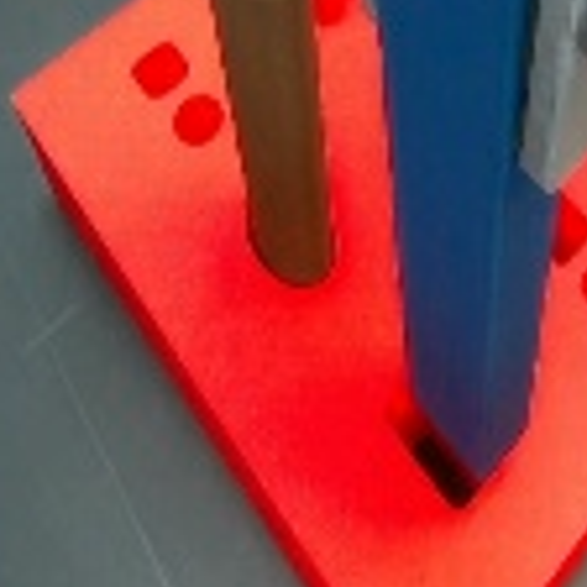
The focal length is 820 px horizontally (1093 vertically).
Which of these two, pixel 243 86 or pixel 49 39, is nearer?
pixel 243 86

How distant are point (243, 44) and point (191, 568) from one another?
0.15 meters

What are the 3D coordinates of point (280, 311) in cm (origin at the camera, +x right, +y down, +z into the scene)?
(-0.3, 0.4, 27.8)

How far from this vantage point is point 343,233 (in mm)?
287

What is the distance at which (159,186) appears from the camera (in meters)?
0.30

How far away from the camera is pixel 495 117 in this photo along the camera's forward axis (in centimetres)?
13.7

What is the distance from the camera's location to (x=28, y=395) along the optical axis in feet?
1.09

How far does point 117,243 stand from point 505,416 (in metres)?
0.14

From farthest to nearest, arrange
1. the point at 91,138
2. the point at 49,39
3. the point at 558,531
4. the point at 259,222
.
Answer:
the point at 49,39 > the point at 91,138 > the point at 259,222 > the point at 558,531

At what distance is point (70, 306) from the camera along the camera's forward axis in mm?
346

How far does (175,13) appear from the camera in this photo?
0.34 m

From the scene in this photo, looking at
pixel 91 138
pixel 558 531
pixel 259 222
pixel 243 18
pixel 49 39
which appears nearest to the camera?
pixel 243 18

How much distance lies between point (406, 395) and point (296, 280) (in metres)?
0.05

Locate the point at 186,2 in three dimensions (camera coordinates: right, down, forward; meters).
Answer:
(-0.042, -0.089, 0.338)

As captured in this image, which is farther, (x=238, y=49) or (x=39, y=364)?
(x=39, y=364)

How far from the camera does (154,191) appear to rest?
302 millimetres

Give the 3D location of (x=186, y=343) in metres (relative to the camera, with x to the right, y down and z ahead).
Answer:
(-0.034, 0.012, 0.278)

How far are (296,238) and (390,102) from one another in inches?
3.84

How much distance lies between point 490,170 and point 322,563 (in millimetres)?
126

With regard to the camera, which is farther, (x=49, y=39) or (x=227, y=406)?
(x=49, y=39)

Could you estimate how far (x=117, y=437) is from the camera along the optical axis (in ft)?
1.05

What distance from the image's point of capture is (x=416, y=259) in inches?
7.74

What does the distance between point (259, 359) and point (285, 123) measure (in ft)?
0.23
